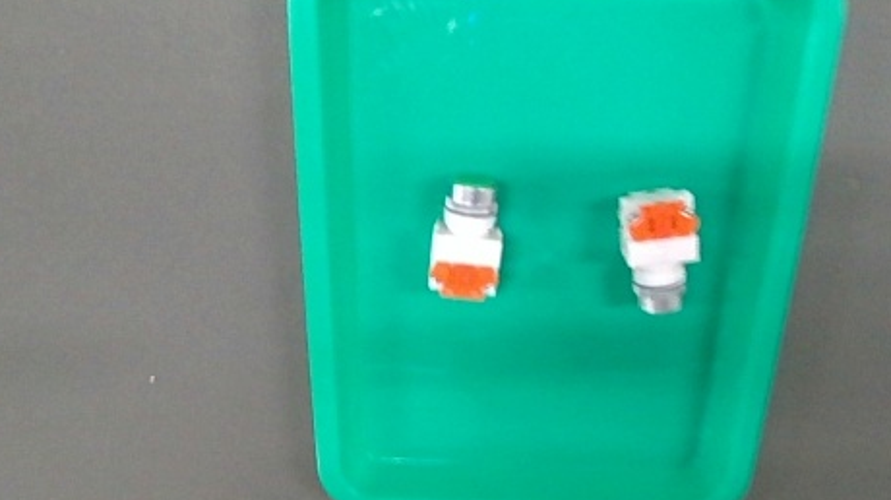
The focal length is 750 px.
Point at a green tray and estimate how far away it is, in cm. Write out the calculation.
Location: (570, 66)
Edges: (300, 218), (802, 231)
Size in the image = sqrt((802 - 300)^2 + (231 - 218)^2) = 502 px
True size: about 26.3 cm
Distance from the camera = focal length * true size / size in the image = 750 * 26.3 / 502 = 39.3 cm
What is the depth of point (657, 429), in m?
0.47
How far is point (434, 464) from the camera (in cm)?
48.4
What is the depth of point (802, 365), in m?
0.46
